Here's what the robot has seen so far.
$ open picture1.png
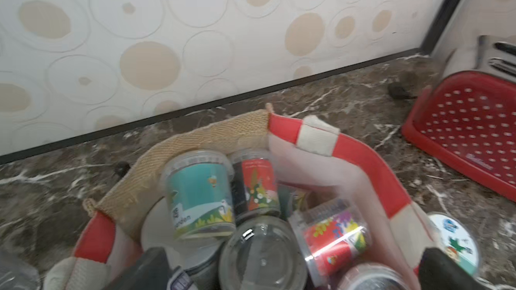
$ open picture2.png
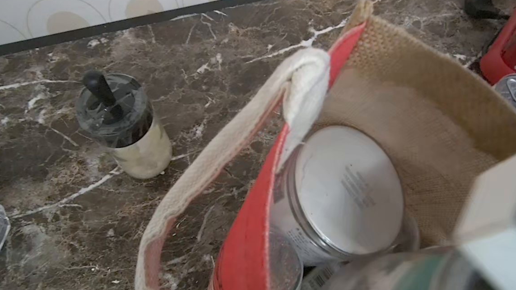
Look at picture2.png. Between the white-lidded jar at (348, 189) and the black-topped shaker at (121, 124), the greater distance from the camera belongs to the black-topped shaker.
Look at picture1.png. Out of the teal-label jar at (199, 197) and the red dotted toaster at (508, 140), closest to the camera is the teal-label jar.
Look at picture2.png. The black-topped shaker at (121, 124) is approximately 58 mm in width.
